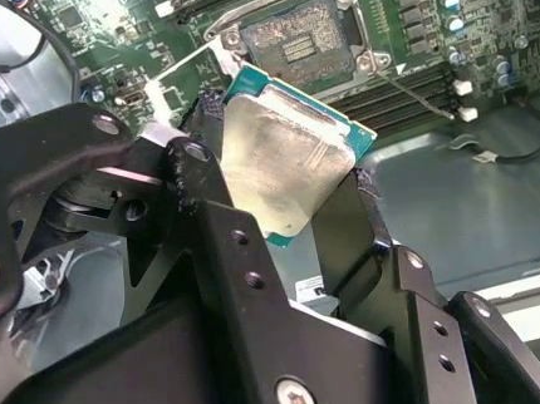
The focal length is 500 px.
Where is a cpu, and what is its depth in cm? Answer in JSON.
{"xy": [285, 171], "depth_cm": 14.7}
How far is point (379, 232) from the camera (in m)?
0.124
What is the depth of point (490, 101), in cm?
32.9
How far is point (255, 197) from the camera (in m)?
0.153
